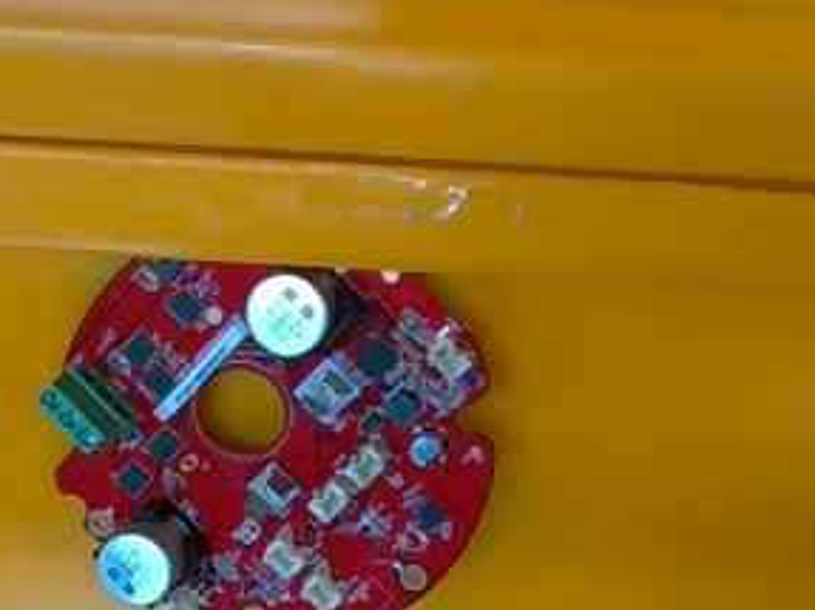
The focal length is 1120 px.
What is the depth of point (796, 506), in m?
0.249
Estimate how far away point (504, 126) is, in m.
0.152
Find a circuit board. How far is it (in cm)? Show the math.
Pixel: (373, 480)
Edges: (70, 442), (492, 464)
Apparent span = √((492 − 70)² + (464 − 442)²) = 423 px
True span ≈ 8.6 cm
Distance from the camera = focal length × true span ÷ apparent span = 1120 × 8.6 ÷ 423 = 22.8 cm
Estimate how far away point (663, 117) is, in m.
0.151
